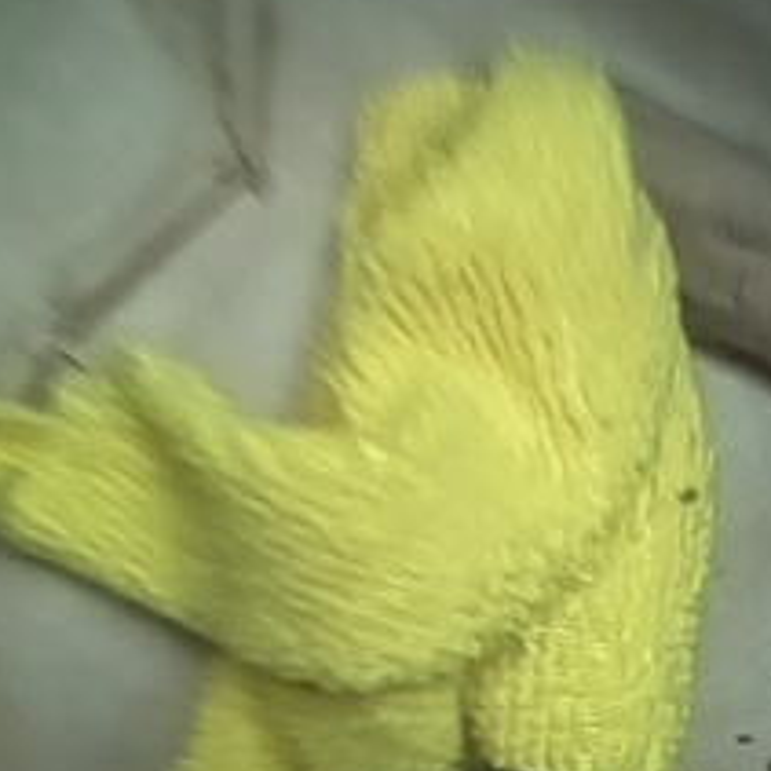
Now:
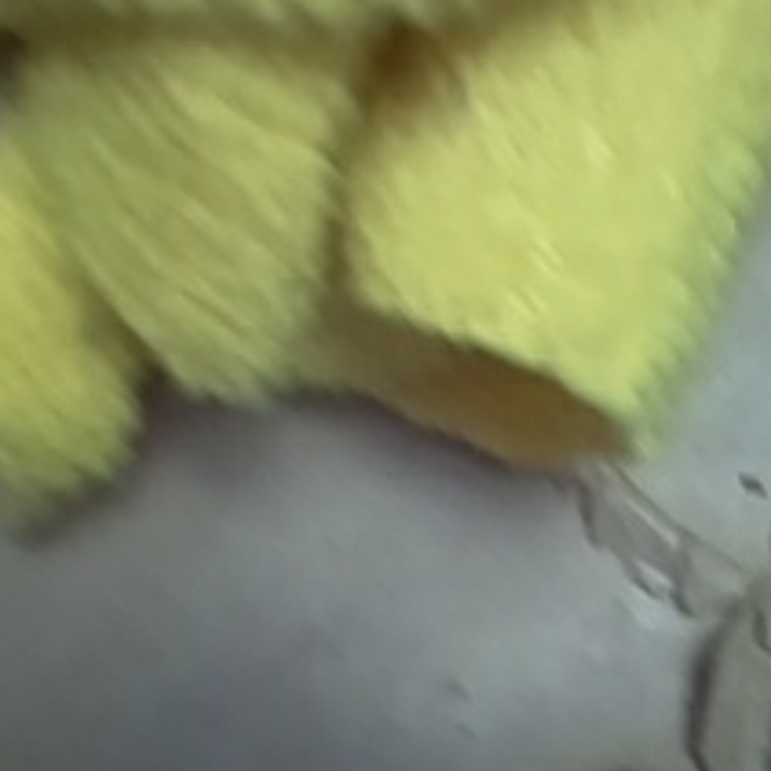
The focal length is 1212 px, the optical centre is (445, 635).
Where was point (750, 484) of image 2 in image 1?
[743, 739]
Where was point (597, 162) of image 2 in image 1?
[603, 661]
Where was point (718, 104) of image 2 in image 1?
[661, 601]
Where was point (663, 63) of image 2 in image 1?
[625, 595]
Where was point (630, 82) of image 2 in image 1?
[610, 612]
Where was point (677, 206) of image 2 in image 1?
[654, 666]
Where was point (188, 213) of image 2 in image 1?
[390, 761]
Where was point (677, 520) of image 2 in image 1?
out of view
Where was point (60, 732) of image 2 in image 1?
out of view
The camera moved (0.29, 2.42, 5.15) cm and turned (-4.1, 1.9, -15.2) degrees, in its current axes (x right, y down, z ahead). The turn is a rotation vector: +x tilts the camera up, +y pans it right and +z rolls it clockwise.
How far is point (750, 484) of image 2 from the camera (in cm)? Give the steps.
In image 1: (743, 739)
Lens distortion: small
Without the rotation = (743, 739) rotated by (4.1, -1.9, 15.2) degrees = (674, 721)
Parallax in y = 721 - 484 = 237 px
Pixels from centre = 721 - 635 = 86 px
Depth = (focal length × move down - pixels from centre × move ahead) / parallax = (1212 × 2.42 - 86 × 5.15) / 237 = (2933.04 - 442.9) / 237 = 2490.14 / 237 = 10.5 cm
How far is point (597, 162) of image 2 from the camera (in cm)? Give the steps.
In image 1: (603, 661)
Lens distortion: small
Without the rotation = (603, 661) rotated by (4.1, -1.9, 15.2) degrees = (562, 610)
Parallax in y = 610 - 162 = 448 px
Pixels from centre = 610 - 635 = -25 px
Depth = (focal length × move down - pixels from centre × move ahead) / parallax = (1212 × 2.42 - (-25) × 5.15) / 448 = (2933.04 - (-128.75)) / 448 = 3061.79 / 448 = 6.8 cm
